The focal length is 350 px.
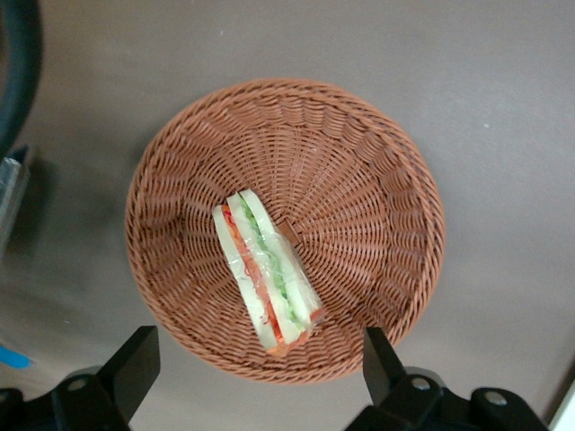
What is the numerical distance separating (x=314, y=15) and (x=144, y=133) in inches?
7.95

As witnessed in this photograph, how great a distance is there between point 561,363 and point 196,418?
1.426 ft

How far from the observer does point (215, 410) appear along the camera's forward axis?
0.437 metres

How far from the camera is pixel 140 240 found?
13.19 inches

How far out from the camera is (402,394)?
0.326 feet

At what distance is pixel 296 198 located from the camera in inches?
13.57

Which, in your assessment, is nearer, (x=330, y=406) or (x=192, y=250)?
(x=192, y=250)

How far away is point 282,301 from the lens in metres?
0.271

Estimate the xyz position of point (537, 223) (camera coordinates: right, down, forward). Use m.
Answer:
(0.248, 0.003, 0.346)

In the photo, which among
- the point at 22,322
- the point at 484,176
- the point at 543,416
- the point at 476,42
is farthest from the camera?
the point at 22,322

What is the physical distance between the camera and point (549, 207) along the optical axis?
34.2cm

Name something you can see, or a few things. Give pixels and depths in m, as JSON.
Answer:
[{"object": "round orange-brown wicker basket", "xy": [377, 180], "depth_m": 0.340}, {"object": "sandwich", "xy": [267, 268], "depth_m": 0.288}]

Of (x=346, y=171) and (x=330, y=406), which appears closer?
(x=346, y=171)

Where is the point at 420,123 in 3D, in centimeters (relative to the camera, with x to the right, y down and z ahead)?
(12.5, -9.2, 33.2)

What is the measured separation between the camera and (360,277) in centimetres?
35.8

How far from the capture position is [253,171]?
13.51 inches

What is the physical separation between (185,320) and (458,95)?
346 mm

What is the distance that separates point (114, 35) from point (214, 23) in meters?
0.099
